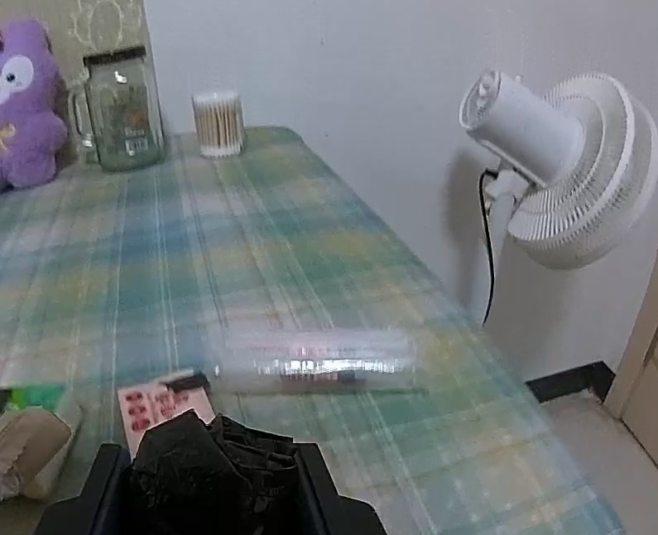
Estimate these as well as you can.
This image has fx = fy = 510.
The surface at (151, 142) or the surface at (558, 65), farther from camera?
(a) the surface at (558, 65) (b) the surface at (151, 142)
(a)
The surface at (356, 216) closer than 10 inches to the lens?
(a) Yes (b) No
(b)
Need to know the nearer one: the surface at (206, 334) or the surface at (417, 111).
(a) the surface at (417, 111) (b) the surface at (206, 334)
(b)
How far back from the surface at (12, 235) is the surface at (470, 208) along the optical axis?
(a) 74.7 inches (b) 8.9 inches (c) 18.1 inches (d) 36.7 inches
(c)
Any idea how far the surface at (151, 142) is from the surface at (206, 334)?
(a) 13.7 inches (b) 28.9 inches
(a)
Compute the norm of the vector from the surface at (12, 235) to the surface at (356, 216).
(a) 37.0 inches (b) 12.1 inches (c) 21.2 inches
(b)
